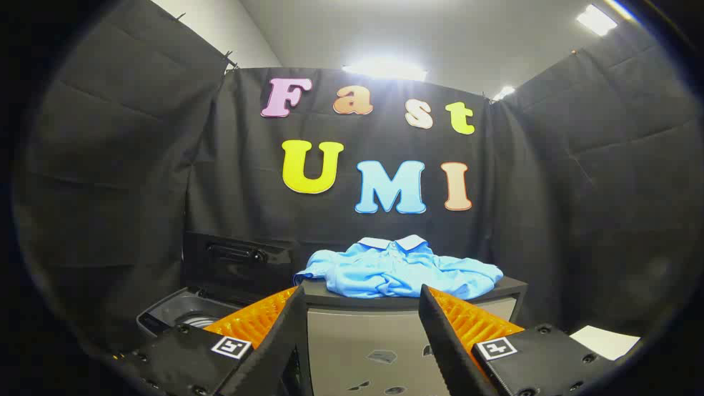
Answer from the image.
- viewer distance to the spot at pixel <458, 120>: 1211 mm
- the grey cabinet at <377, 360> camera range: 267 mm
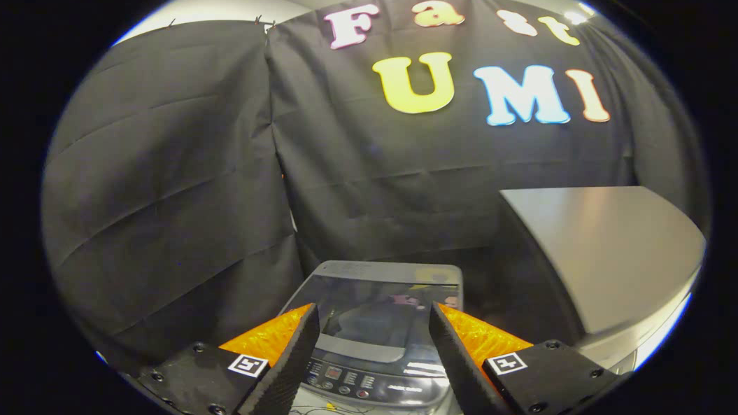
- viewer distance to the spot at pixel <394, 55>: 721 mm
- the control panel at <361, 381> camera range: 253 mm
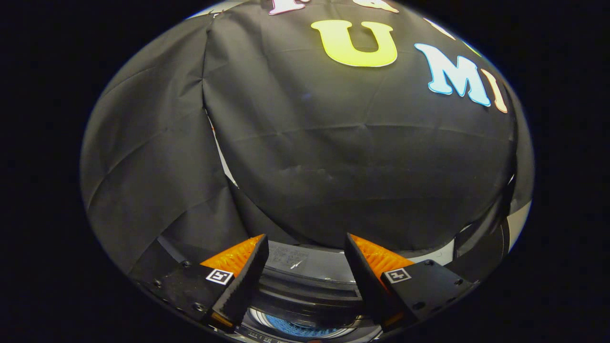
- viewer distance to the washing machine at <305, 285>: 215 mm
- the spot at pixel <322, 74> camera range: 429 mm
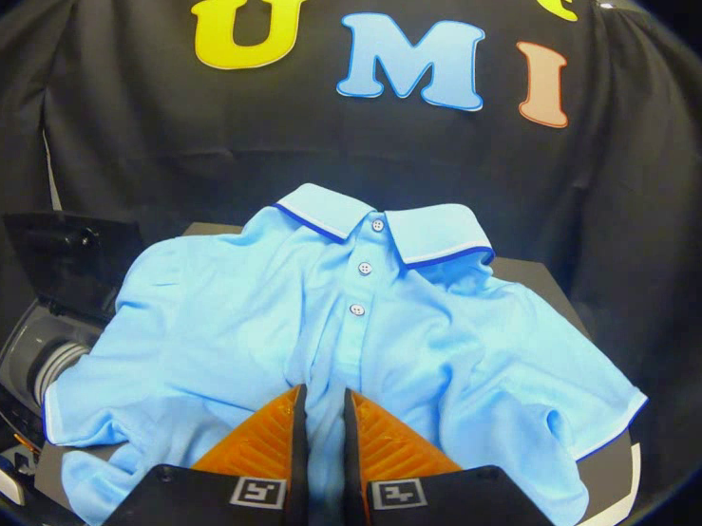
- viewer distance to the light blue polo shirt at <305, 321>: 161 mm
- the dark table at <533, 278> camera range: 249 mm
